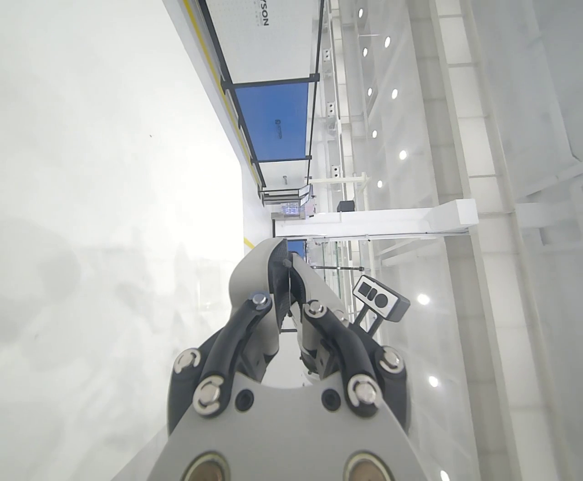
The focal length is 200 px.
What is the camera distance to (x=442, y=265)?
3.321m

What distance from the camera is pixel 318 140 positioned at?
4467mm

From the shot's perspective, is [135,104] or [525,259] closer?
[135,104]

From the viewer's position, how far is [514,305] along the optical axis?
2.654 meters

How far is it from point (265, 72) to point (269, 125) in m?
0.464

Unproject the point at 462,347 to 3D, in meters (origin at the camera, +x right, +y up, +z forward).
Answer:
(2.567, -1.478, 2.963)

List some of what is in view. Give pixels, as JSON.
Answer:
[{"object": "tie", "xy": [287, 263]}]

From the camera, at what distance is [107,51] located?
18.4cm

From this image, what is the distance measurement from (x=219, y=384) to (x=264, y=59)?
2.017m

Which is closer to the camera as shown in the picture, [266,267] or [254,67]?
[266,267]

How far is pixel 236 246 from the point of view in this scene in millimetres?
597

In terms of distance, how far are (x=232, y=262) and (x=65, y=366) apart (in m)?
0.405

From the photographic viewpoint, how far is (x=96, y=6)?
17.4cm

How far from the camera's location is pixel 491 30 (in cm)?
310.7

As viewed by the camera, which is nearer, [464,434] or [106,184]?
[106,184]

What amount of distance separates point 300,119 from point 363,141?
11.162 feet

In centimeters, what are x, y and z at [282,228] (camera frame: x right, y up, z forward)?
(-7.5, 29.9, 351.3)

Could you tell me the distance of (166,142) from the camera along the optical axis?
27.3 cm
